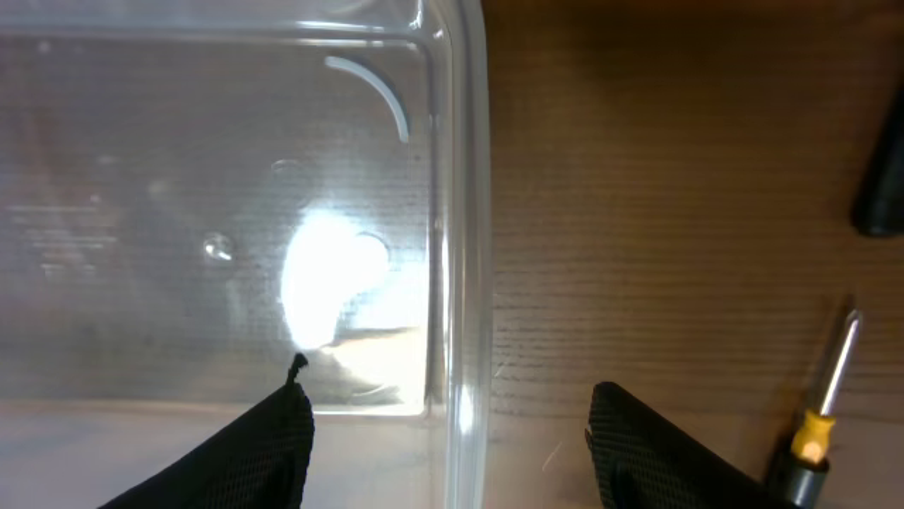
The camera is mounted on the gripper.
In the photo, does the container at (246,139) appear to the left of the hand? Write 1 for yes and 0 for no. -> 1
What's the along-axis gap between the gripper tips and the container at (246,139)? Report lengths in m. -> About 0.100 m
